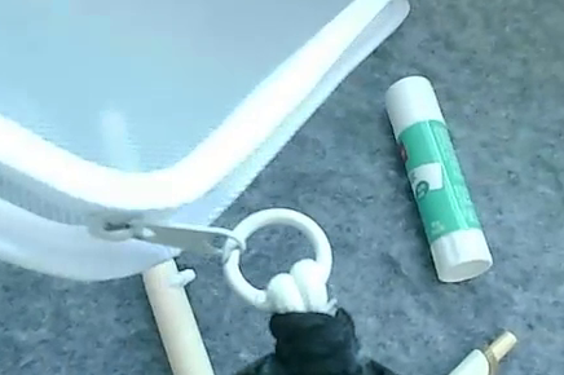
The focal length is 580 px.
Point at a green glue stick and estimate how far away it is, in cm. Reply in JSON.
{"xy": [459, 250], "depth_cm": 20.6}
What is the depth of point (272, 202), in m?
0.23
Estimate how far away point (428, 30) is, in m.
0.27
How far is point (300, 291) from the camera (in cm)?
11.8
